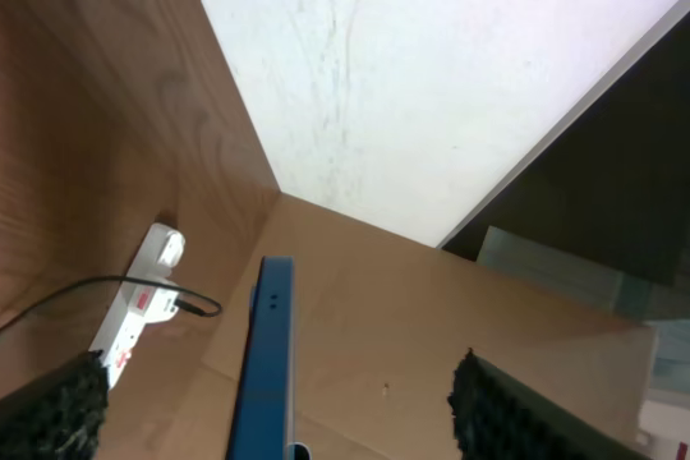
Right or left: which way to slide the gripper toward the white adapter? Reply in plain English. Should be left.
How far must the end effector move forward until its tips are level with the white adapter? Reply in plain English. 0.296 m in the pointing direction.
